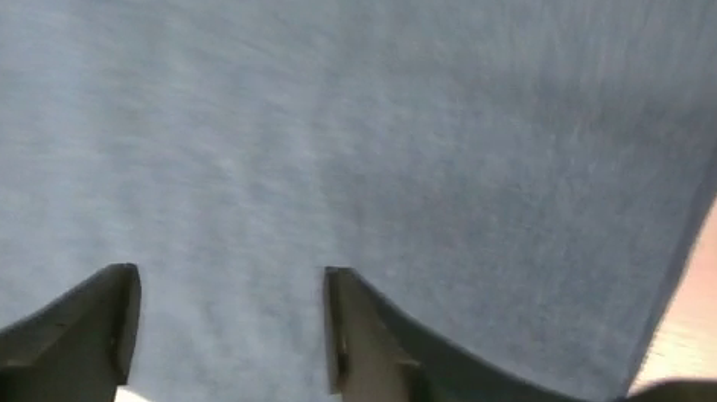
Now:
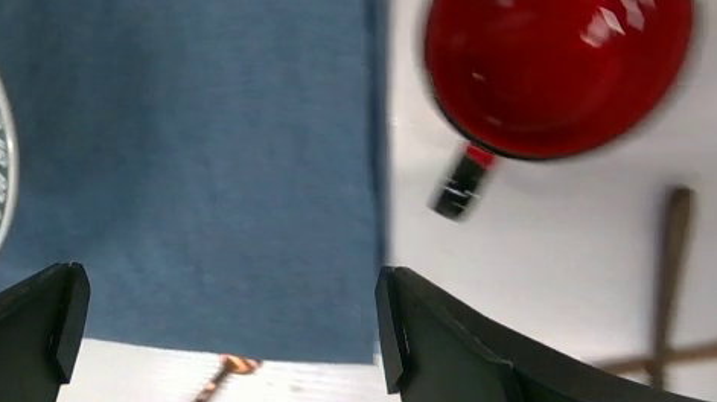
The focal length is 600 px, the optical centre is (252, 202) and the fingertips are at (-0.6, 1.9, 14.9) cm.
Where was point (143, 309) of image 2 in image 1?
[220, 387]
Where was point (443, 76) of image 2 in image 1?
out of view
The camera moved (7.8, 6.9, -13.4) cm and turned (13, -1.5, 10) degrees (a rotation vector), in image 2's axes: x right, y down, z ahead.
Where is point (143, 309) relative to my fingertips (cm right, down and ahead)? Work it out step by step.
Match in image 1: (220, 387)
Lens distortion: small
Corrected for the turn = (220, 387) rotated by (-13, 1.5, -10) degrees = (282, 551)
Parallax in y = 551 - 309 = 242 px
Pixels from centre = 551 - 202 = 349 px
Depth = (focal length × move down - pixels from centre × move ahead) / parallax = (600 × 6.9 - 349 × (-13.4)) / 242 = (4140 - (-4676.6)) / 242 = 8816.6 / 242 = 36.4 cm
Right of the camera = (x - centre x) × depth / focal length = (143 - 252) × 36.4 / 600 = -6.6 cm
Down from the camera = (y - centre y) × depth / focal length = (309 - 202) × 36.4 / 600 = 6.5 cm
Offset = (right, down, depth) - fingertips = (-6.6, 6.5, 36.4) - (-0.6, 1.9, 14.9) = (-6.0, 4.6, 21.5) cm
Between the fingers? no
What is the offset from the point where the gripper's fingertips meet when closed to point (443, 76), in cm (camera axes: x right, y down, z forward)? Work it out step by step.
Match in image 1: out of view, so can't triangulate
Depth by eye ≈ 23.7 cm
Right of the camera = (x - centre x) × depth / focal length = (443 - 252) × 23.7 / 600 = 7.5 cm
Down from the camera = (y - centre y) × depth / focal length = (76 - 202) × 23.7 / 600 = -5.0 cm
Offset = (right, down, depth) - fingertips = (7.5, -5.0, 23.7) - (-0.6, 1.9, 14.9) = (8.1, -6.9, 8.8) cm
Between the fingers? no
